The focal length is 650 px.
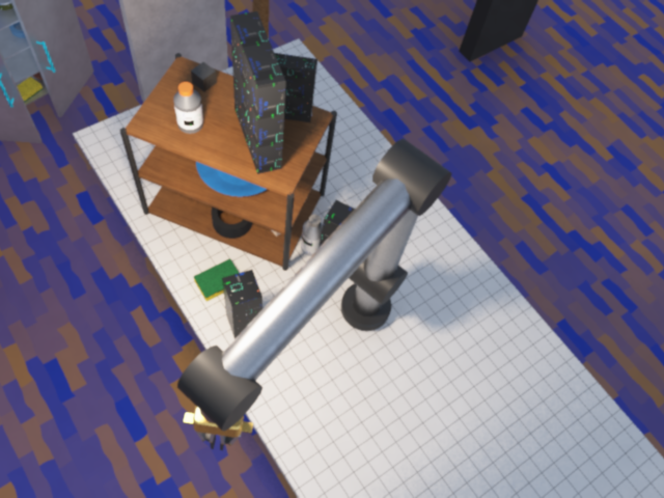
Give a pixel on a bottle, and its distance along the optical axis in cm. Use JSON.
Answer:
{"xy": [311, 234], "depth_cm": 165.7}

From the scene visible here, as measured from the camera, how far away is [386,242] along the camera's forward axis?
51.94 inches

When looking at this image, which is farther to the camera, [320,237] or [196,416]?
[320,237]

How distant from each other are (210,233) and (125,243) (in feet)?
3.138

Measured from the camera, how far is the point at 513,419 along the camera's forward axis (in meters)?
1.585

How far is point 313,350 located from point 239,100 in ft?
2.068

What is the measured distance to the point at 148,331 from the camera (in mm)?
2395

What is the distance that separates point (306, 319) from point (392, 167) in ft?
0.996

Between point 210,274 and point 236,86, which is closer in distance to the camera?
point 236,86

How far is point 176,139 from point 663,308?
2127 millimetres

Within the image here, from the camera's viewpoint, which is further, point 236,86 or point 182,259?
point 182,259

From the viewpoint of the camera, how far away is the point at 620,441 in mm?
1586

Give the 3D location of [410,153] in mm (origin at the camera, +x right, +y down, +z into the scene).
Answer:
(138, -169, 1147)

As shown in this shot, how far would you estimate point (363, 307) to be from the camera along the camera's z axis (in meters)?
1.602

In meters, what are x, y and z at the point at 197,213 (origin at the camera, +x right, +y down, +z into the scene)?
(-0.366, -0.097, 1.767)

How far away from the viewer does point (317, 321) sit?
1.660 metres

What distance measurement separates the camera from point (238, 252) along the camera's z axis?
1733mm

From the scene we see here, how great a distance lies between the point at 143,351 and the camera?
2357 mm

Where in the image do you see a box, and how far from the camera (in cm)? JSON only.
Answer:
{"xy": [257, 91], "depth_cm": 121.0}
